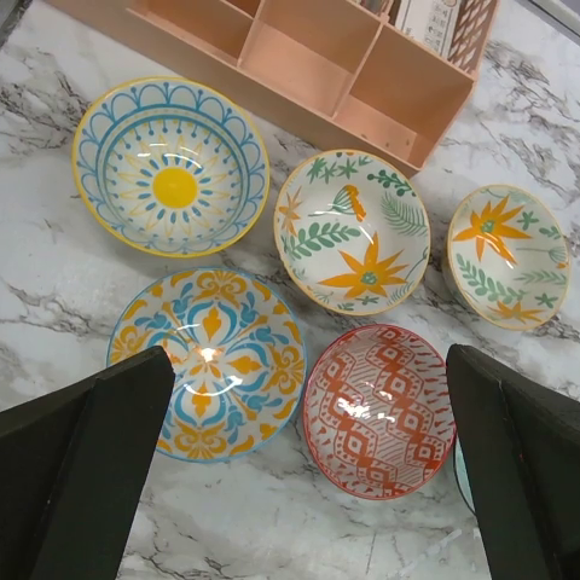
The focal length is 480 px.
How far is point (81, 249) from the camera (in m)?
0.329
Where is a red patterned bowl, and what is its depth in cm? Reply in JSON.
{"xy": [380, 428], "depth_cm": 36.9}
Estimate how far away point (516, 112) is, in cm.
48.3
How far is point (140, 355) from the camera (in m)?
0.132
